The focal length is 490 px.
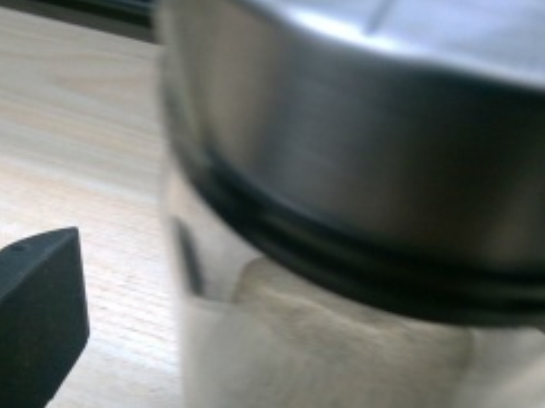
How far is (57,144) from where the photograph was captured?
10.84 inches

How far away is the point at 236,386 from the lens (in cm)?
17.5

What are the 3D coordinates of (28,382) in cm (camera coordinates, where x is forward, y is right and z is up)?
(7.3, -3.7, -2.7)

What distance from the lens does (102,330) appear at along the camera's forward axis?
19.3cm

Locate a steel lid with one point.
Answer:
(429, 169)

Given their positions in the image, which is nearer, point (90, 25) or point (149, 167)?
point (149, 167)

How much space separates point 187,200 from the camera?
252 millimetres

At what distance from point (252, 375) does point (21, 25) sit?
0.335m

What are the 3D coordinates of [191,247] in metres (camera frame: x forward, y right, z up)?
(0.229, -0.038, -0.021)

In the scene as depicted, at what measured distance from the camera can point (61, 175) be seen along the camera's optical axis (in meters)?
0.256

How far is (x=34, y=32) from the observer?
1.208 ft

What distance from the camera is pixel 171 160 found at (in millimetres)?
274

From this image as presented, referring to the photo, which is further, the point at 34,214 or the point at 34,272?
the point at 34,214

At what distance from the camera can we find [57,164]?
263 millimetres

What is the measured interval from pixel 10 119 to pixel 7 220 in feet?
0.282

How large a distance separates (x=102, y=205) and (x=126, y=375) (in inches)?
3.72

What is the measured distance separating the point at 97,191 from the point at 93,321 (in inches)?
3.11

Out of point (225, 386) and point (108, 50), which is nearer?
point (225, 386)
